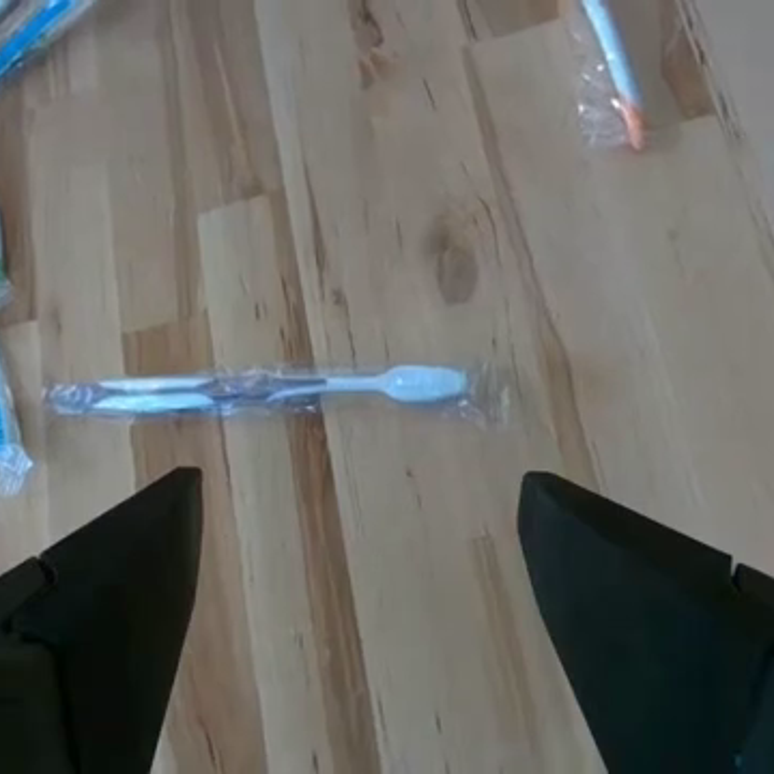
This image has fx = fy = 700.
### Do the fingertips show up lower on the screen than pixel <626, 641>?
No.

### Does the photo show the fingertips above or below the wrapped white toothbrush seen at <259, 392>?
The fingertips appear below the wrapped white toothbrush seen at <259, 392> in the photo.

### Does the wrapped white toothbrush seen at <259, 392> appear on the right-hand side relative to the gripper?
No.

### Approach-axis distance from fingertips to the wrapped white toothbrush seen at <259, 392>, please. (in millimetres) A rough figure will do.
Depth-wise, along the approach, the wrapped white toothbrush seen at <259, 392> lies in front of the fingers by 183 mm.

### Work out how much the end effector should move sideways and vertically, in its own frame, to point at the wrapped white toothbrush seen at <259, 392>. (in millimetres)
To center the wrapped white toothbrush seen at <259, 392> on the tool axis, the gripper moves 29 mm left and 45 mm down.

